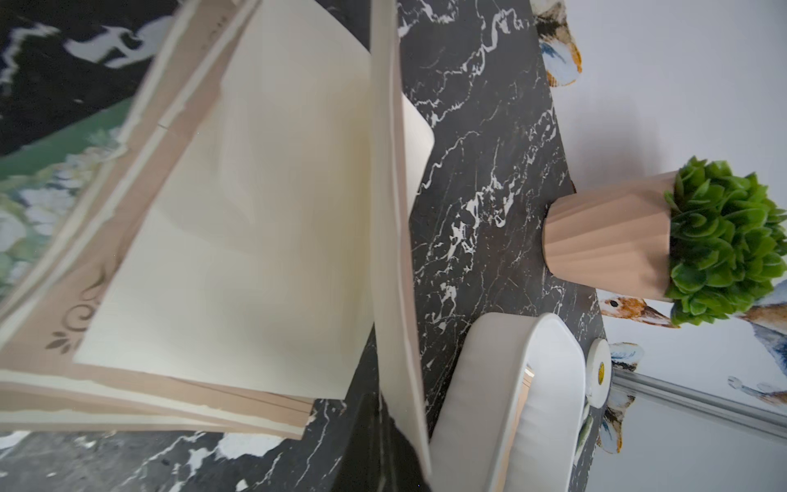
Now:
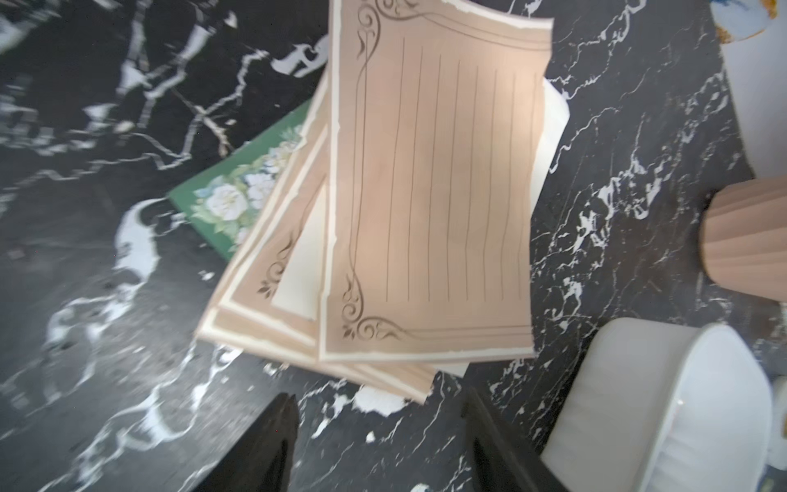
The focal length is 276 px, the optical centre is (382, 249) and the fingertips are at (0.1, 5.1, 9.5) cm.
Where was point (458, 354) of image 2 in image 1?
[338, 372]
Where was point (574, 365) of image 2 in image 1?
[452, 360]
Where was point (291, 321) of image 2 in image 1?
[107, 379]
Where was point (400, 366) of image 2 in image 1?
[267, 405]
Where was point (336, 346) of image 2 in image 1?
[182, 396]
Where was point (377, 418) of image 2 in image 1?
[249, 461]
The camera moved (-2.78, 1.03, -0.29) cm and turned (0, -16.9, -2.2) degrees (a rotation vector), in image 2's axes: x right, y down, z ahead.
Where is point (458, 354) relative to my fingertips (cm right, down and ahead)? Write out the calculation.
Same point in image 1: (338, 372)
Lens distortion: small
Corrected for the turn = (338, 372) rotated by (0, 16.9, 2.2) degrees = (415, 371)
Parallax in x = 415 - 458 = -43 px
Pixels from centre = 415 - 382 = 33 px
Depth = (focal length × move right - pixels from centre × move ahead) / parallax = (276 × (-2.78) - 33 × (-0.29)) / (-43) = (-767.28 - (-9.57)) / (-43) = -757.71 / (-43) = 17.6 cm
Right of the camera ≈ 4.9 cm
Down from the camera ≈ 6.2 cm
From the fingertips = (right, down, depth) - fingertips = (4.9, 6.2, 17.6) - (0.1, 5.1, 9.5) = (4.8, 1.1, 8.1) cm
Would closing now pinch that exact spot? no
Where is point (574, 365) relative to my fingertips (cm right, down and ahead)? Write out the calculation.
Same point in image 1: (452, 360)
Lens distortion: small
Corrected for the turn = (452, 360) rotated by (0, 16.9, 2.2) degrees = (543, 379)
Parallax in x = 543 - 574 = -31 px
Pixels from centre = 543 - 382 = 161 px
Depth = (focal length × move right - pixels from centre × move ahead) / parallax = (276 × (-2.78) - 161 × (-0.29)) / (-31) = (-767.28 - (-46.69)) / (-31) = -720.59 / (-31) = 23.2 cm
Right of the camera ≈ 16.3 cm
Down from the camera ≈ 9.1 cm
From the fingertips = (right, down, depth) - fingertips = (16.3, 9.1, 23.2) - (0.1, 5.1, 9.5) = (16.2, 4.0, 13.7) cm
Would closing now pinch that exact spot? no
